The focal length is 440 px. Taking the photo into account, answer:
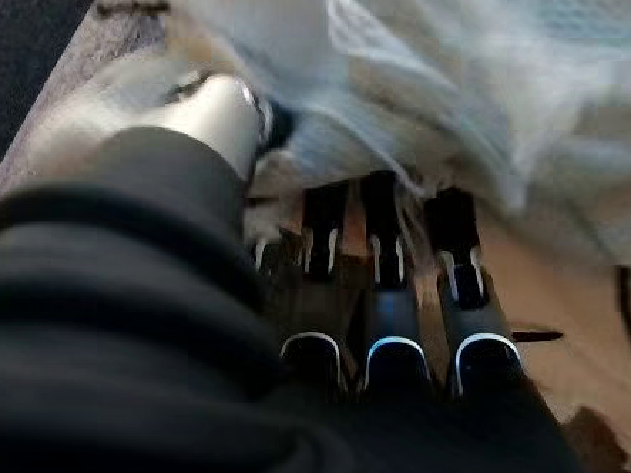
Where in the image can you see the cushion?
(554, 27)

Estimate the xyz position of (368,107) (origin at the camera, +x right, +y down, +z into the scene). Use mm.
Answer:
(12, -29, 96)

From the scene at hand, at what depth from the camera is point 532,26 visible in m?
0.08

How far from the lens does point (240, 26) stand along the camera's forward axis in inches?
3.83

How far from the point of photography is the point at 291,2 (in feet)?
0.31

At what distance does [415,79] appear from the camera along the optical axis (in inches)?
3.50

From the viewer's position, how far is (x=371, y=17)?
0.09 m

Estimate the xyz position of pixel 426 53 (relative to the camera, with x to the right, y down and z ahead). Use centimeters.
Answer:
(2.3, -3.8, 8.7)

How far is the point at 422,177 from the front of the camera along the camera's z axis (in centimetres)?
10.1

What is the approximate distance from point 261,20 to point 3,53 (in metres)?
0.70

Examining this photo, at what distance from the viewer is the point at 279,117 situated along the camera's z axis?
10.0 cm

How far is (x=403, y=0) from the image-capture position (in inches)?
3.30
